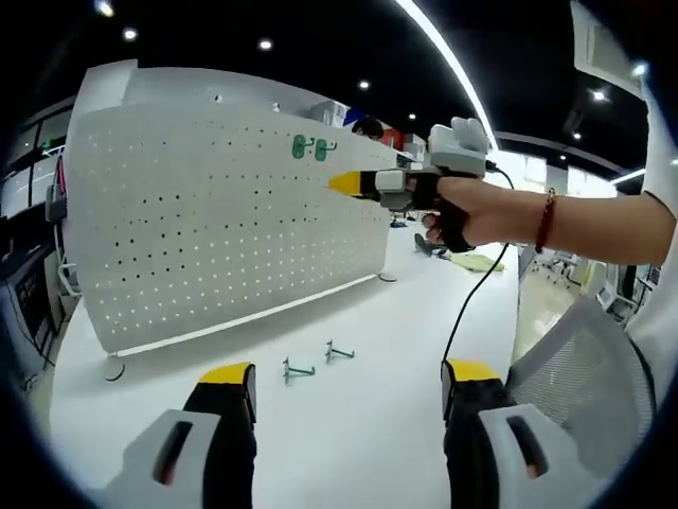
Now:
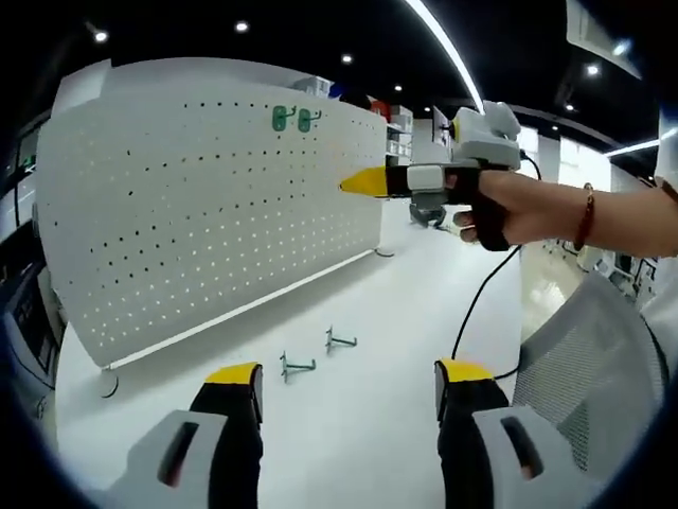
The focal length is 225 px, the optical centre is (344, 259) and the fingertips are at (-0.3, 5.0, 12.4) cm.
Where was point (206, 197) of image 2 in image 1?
[223, 212]
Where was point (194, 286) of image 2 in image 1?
[208, 291]
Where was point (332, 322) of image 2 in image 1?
[332, 336]
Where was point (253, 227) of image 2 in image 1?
[267, 244]
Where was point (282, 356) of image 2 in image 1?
[285, 361]
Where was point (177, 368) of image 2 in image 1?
[186, 362]
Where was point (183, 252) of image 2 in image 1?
[197, 259]
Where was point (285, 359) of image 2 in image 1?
[288, 364]
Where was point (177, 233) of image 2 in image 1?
[193, 241]
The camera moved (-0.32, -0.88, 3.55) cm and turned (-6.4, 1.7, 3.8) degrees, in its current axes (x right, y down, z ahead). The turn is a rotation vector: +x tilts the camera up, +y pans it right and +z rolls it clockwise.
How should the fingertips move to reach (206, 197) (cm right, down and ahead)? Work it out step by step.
Match in image 1: (223, 212)
Lens distortion: too large to triangulate
Depth by eye ~ 25.5 cm
Right of the camera ~ -18.9 cm
Down from the camera ~ -8.4 cm
Offset = (right, down, depth) - fingertips = (-18.9, -8.4, 25.5) - (-0.3, 5.0, 12.4) = (-18.6, -13.4, 13.1) cm
Between the fingers? no
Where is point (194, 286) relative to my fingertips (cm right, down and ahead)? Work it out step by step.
Match in image 1: (208, 291)
Lens distortion: too large to triangulate
Depth by eye ~ 27.6 cm
Right of the camera ~ -22.2 cm
Down from the camera ~ 4.0 cm
Offset = (right, down, depth) - fingertips = (-22.2, 4.0, 27.6) - (-0.3, 5.0, 12.4) = (-21.9, -1.0, 15.2) cm
Between the fingers? no
